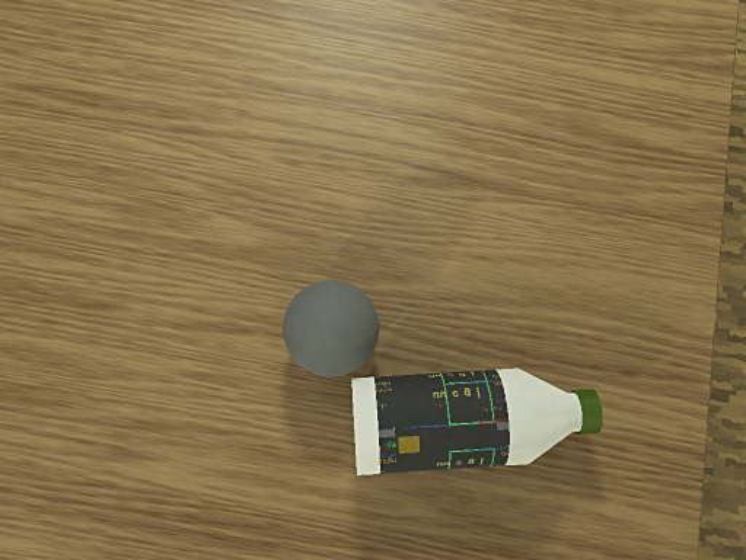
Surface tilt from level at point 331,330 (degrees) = 9 deg
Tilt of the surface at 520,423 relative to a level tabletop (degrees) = 7 deg
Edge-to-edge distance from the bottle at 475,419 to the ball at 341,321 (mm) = 4 millimetres
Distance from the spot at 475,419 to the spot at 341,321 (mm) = 105 millimetres
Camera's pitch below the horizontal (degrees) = 79 deg
